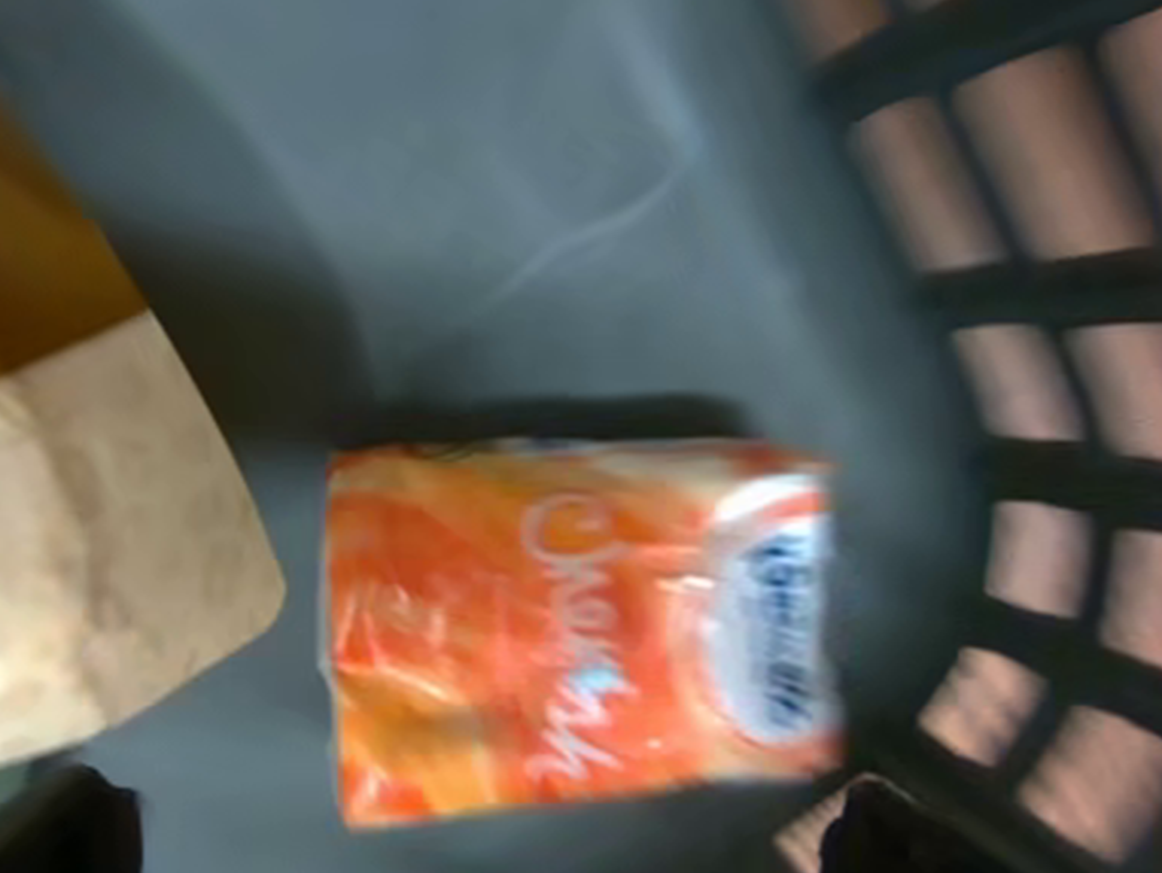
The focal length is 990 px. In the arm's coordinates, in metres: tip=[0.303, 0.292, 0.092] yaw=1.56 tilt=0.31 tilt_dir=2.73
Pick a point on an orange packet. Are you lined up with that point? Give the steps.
Orange packet: pixel (576, 582)
Going straight down, the gripper lands at: (429, 668)
Gap right in the image ≈ 0.020 m
Gap up in the image ≈ 0.012 m
Image right, in the arm's axes = (cos(yaw), sin(yaw)) = (cos(1.56), sin(1.56)) = (0.011, 1.000)
Image up, in the arm's axes = (-sin(yaw), cos(yaw)) = (-1.000, 0.011)
Move = gap right × image right + gap up × image up = 0.020 × (0.011, 1.000) + 0.012 × (-1.000, 0.011) = (-0.012, 0.020) m
Goal = tip + move = (0.303, 0.292) + (-0.012, 0.020) = (0.291, 0.312) m
Distance to move = √((-0.012)² + 0.020²) = 0.023 m
Lined up (within 0.02 m)? 0.023 ≥ 0.02, so no
